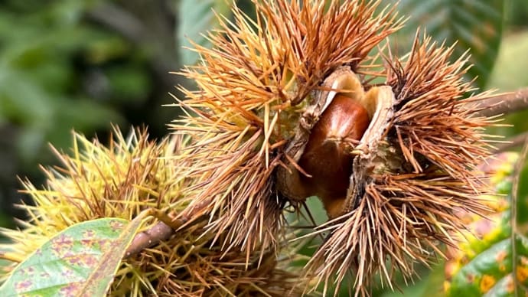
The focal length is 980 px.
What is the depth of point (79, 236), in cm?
20.3
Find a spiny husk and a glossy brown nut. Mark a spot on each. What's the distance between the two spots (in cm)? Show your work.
Spiny husk: at (412, 174), depth ≈ 20.4 cm
Glossy brown nut: at (334, 151), depth ≈ 20.8 cm
Gap across the image ≈ 1.7 cm
Depth gap = 20.8 - 20.4 = 0.4 cm
Total distance = sqrt(gap across the image^2 + depth gap^2) = sqrt(1.7^2 + 0.4^2) = 1.7 cm
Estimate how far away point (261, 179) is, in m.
0.205
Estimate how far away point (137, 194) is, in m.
0.220
